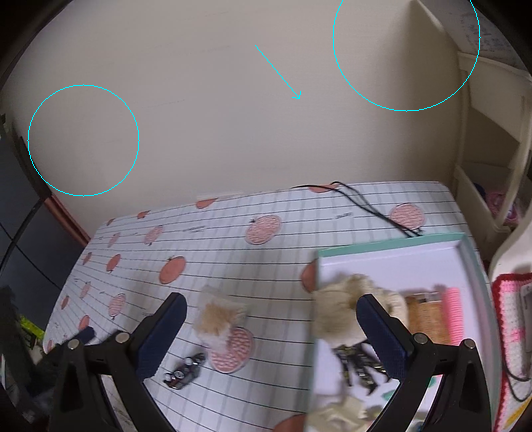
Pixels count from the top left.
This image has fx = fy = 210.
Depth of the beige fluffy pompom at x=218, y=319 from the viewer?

approx. 22.6 centimetres

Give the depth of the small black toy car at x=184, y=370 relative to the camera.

approx. 21.4 centimetres

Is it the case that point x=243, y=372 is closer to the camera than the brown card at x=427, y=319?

no

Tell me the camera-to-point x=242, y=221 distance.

approx. 40.2 centimetres

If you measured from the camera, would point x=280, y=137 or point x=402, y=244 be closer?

point x=402, y=244

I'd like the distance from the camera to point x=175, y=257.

approx. 39.5 centimetres

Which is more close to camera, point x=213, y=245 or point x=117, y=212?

point x=213, y=245

